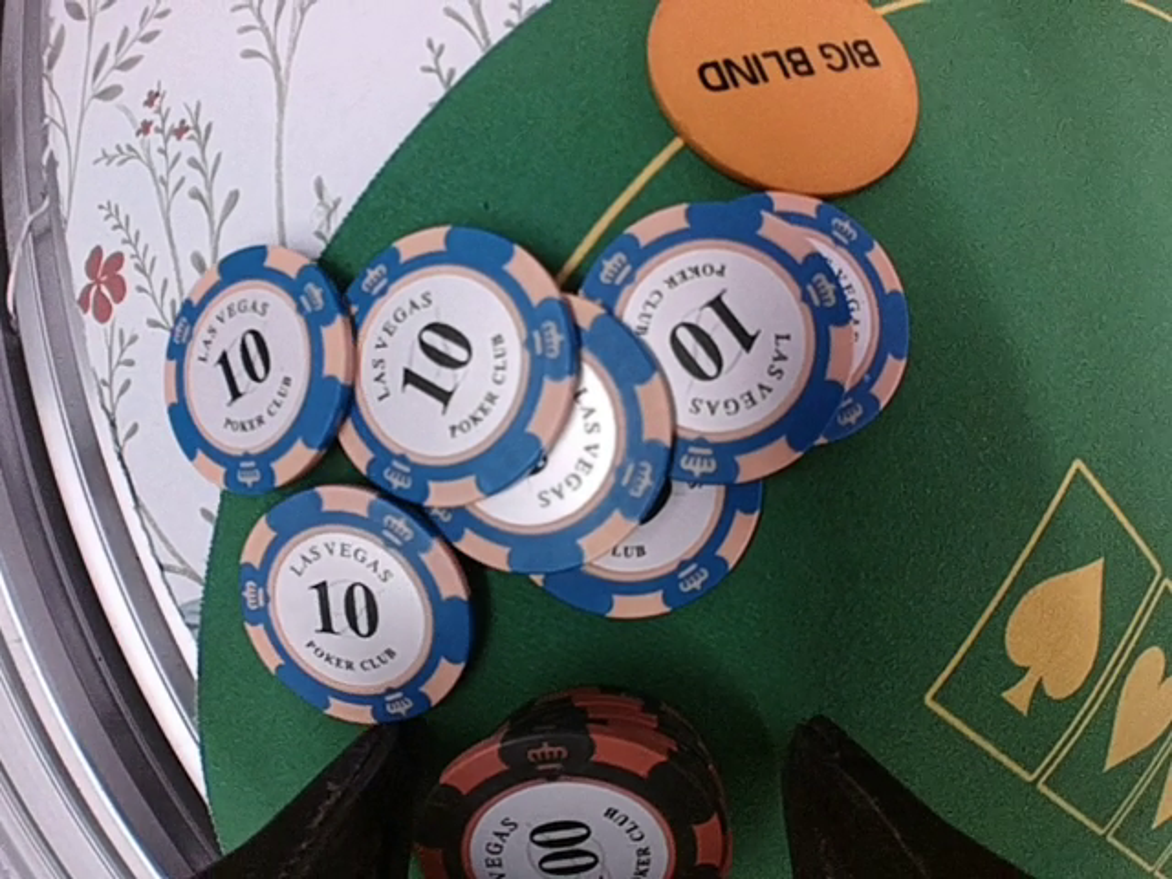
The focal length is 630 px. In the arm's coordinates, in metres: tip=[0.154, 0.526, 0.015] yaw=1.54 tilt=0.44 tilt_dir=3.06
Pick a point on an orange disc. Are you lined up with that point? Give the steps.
Orange disc: at (792, 92)
Where the gripper would land: (598, 755)
Gap right in the image ≈ 0.035 m
Gap up in the image ≈ 0.108 m
Image right, in the arm's axes = (cos(yaw), sin(yaw)) = (cos(1.54), sin(1.54)) = (0.031, 1.000)
Image up, in the arm's axes = (-sin(yaw), cos(yaw)) = (-1.000, 0.031)
Move = gap right × image right + gap up × image up = 0.035 × (0.031, 1.000) + 0.108 × (-1.000, 0.031) = (-0.107, 0.038) m
Target = tip + move = (0.154, 0.526) + (-0.107, 0.038) = (0.047, 0.564) m
Distance to move = √((-0.107)² + 0.038²) = 0.114 m
Lined up (within 0.02 m)? 0.114 ≥ 0.02, so no
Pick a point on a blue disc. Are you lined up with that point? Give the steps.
Blue disc: at (356, 605)
Where the gripper would land: (598, 755)
Gap right in the image ≈ -0.036 m
Gap up in the image ≈ 0.027 m
Image right, in the arm's axes = (cos(yaw), sin(yaw)) = (cos(1.54), sin(1.54)) = (0.031, 1.000)
Image up, in the arm's axes = (-sin(yaw), cos(yaw)) = (-1.000, 0.031)
Move = gap right × image right + gap up × image up = -0.036 × (0.031, 1.000) + 0.027 × (-1.000, 0.031) = (-0.028, -0.035) m
Target = tip + move = (0.154, 0.526) + (-0.028, -0.035) = (0.126, 0.491) m
Distance to move = √((-0.028)² + (-0.035)²) = 0.045 m
Lined up (within 0.02 m)? 0.045 ≥ 0.02, so no
